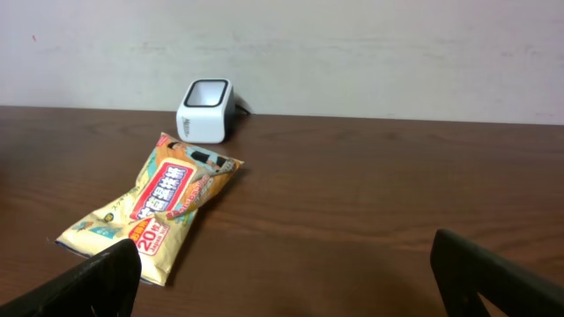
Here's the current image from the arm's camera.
When the spot at pixel (x=504, y=245) and the spot at pixel (x=493, y=54) are compared by camera distance, the farther is the spot at pixel (x=493, y=54).
Between the spot at pixel (x=62, y=62) and the spot at pixel (x=503, y=167), the greater distance from the camera belongs to the spot at pixel (x=62, y=62).
The plain pale wall at (x=352, y=53) sits 52.3 cm from the camera.
The spot at pixel (x=78, y=144) lies at roughly 54.1 cm from the camera.
